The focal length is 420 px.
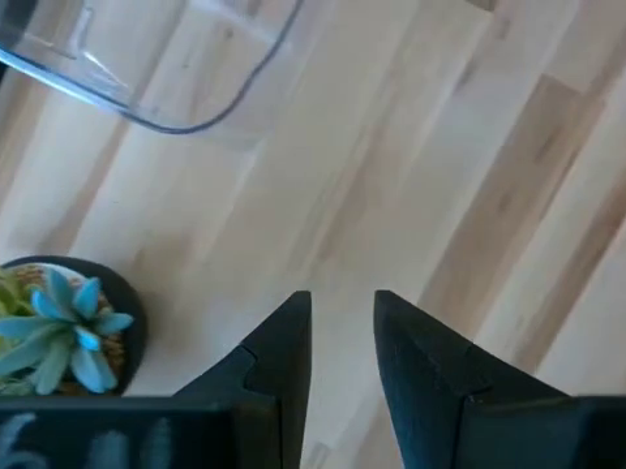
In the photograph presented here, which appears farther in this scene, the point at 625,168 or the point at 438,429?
the point at 625,168

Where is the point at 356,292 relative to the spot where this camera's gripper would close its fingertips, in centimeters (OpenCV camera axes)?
(1.9, 1.8, 16.7)

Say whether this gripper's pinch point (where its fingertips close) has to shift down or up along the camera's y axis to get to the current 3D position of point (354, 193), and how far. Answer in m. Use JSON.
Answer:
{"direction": "up", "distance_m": 0.047}

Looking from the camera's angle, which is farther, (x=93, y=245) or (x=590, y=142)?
(x=93, y=245)

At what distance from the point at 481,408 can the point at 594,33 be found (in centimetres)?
29.6

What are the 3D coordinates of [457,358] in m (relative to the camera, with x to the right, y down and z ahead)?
(0.024, 0.021, 0.070)

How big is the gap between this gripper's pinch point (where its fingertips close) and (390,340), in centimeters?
2.1

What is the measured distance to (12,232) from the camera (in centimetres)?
29.1

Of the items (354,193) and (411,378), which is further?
(354,193)

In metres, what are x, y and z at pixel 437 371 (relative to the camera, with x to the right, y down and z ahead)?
(0.020, 0.022, 0.067)

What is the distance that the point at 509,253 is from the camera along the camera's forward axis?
0.883 feet

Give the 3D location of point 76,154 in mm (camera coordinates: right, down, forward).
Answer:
(-162, -55, 286)

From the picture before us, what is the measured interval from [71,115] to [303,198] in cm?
16.9

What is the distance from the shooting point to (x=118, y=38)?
0.923 ft

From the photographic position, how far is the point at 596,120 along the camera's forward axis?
26.3 centimetres

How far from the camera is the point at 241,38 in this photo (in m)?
0.28

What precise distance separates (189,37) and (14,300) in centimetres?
19.1

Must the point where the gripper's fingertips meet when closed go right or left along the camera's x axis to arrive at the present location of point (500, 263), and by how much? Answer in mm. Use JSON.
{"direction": "right", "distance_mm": 110}

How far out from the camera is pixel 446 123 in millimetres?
269

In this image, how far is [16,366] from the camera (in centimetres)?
18.6

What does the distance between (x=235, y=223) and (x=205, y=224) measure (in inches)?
0.80

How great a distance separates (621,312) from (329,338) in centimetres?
18.6

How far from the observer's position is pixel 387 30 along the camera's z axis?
0.886ft

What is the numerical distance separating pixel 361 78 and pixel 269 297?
155 mm

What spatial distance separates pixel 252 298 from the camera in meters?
0.28
